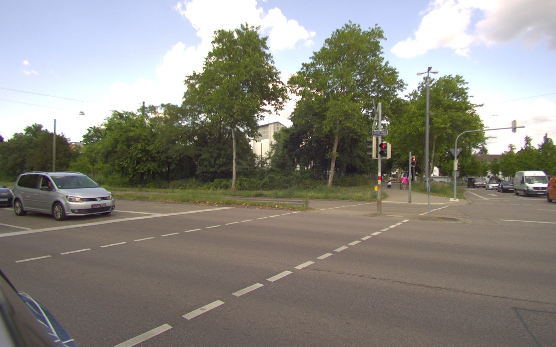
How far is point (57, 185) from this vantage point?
11.5 m

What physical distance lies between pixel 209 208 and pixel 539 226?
1178 cm

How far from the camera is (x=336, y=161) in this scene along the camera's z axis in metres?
31.8

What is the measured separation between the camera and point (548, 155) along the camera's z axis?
109ft

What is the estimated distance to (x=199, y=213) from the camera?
455 inches

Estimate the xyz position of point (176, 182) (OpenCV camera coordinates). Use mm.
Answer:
(-11269, 1066, 33379)

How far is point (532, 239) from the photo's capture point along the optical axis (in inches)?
269

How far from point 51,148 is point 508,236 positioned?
65.8 metres

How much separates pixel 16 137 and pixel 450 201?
75756 mm

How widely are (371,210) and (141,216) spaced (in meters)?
9.76

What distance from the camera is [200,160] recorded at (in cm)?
3563

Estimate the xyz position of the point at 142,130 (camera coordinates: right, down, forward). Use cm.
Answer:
(-1392, -430, 3058)

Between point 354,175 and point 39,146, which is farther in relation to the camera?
point 39,146

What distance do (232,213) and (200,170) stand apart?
2102 cm

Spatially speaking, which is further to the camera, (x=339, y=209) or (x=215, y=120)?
(x=215, y=120)

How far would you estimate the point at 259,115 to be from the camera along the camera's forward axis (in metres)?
29.3

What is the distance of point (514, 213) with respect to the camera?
505 inches

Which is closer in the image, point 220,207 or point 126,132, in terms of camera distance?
point 220,207

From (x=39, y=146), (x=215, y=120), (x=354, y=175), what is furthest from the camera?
(x=39, y=146)

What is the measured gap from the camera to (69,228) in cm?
825

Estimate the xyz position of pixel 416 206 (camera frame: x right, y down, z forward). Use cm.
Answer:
(837, 190, 1691)

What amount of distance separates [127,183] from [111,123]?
7860 millimetres

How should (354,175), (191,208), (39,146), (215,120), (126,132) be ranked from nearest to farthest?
(191,208) → (215,120) → (126,132) → (354,175) → (39,146)
